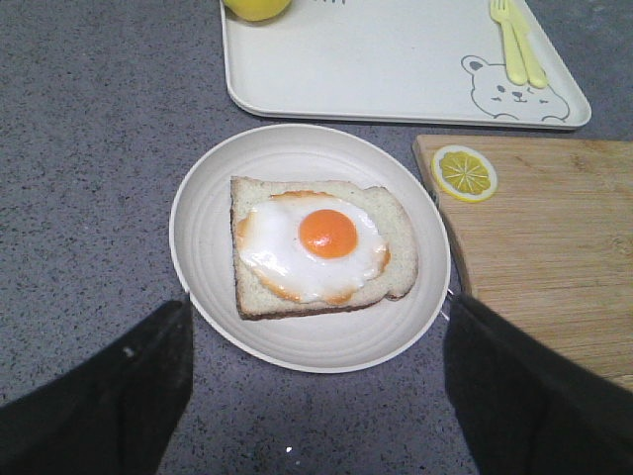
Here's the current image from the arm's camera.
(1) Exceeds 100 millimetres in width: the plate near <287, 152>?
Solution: Yes.
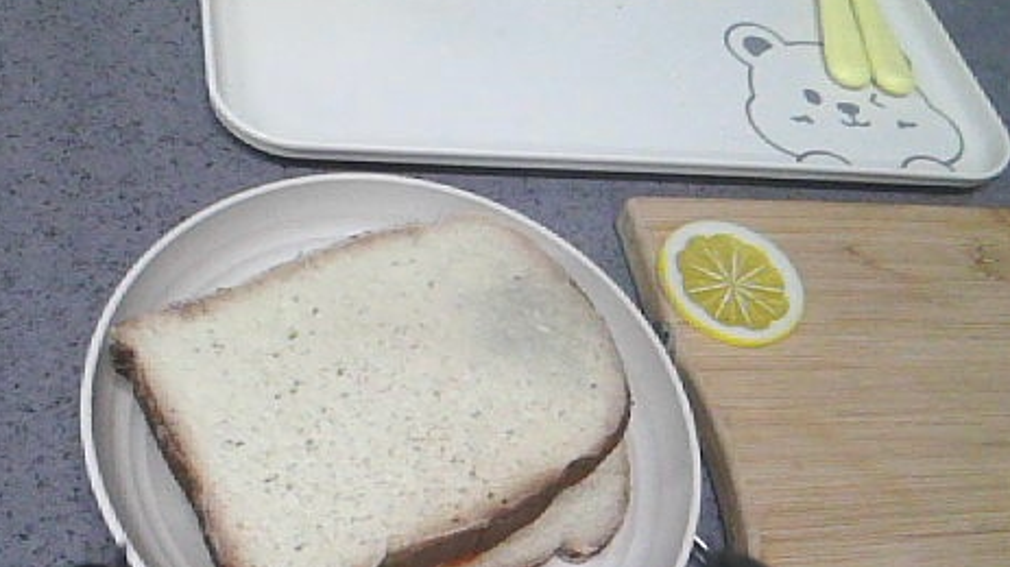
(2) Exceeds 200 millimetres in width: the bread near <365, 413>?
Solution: No.
